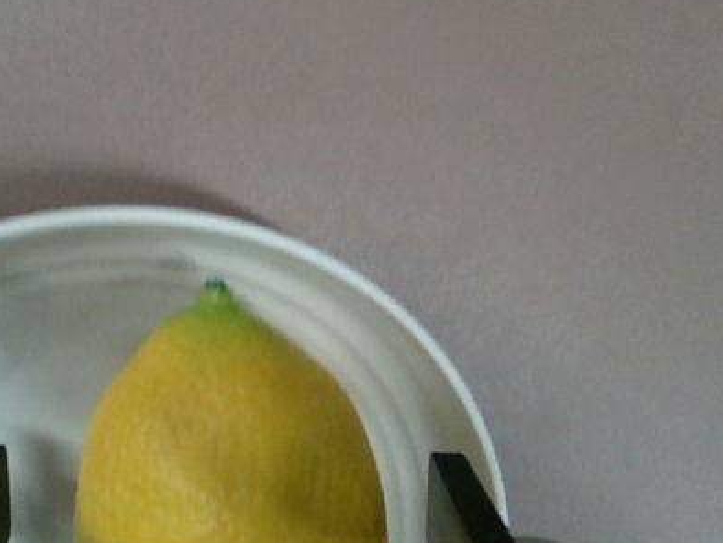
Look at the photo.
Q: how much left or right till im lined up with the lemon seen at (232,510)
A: 0.005 meters to the right
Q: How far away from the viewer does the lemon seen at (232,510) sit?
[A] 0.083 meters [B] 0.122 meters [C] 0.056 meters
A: B
